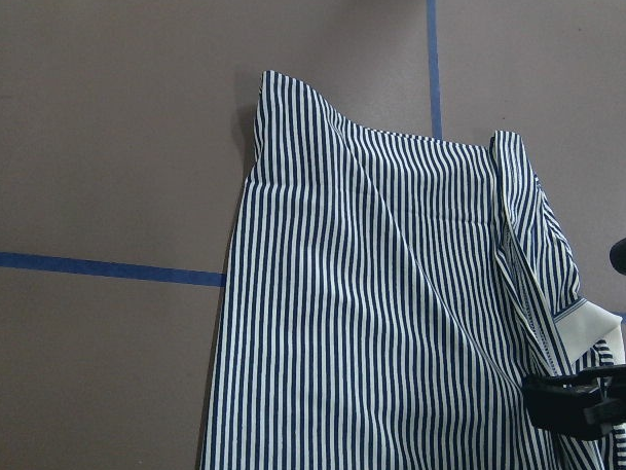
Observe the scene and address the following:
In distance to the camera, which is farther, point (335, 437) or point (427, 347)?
point (427, 347)

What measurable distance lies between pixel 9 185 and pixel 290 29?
0.264m

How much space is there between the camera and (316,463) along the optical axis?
324mm

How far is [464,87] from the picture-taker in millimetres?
465

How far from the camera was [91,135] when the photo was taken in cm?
35.5

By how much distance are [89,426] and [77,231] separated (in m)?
0.129

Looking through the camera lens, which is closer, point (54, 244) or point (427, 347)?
point (54, 244)

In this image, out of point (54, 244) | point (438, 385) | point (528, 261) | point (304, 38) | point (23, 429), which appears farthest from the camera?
point (304, 38)

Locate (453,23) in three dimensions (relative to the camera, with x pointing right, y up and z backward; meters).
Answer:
(0.143, 0.215, -0.487)

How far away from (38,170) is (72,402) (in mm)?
163

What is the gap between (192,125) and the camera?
0.380 metres

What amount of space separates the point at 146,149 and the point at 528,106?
1.206 ft

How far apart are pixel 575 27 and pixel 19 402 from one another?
0.629m

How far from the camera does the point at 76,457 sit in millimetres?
291

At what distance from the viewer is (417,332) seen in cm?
36.6

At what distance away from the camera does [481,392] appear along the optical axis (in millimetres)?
363

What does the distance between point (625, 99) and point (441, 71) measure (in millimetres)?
222

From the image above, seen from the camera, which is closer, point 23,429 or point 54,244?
point 23,429

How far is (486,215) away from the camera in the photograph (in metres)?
0.420

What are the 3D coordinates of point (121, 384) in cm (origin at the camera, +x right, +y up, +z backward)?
(-12.5, -9.7, -31.0)

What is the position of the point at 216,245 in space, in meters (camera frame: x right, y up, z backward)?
(-0.072, -0.008, -0.355)

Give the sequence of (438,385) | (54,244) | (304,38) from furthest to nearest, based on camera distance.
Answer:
(304,38) → (438,385) → (54,244)

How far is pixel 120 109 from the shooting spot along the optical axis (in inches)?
14.46
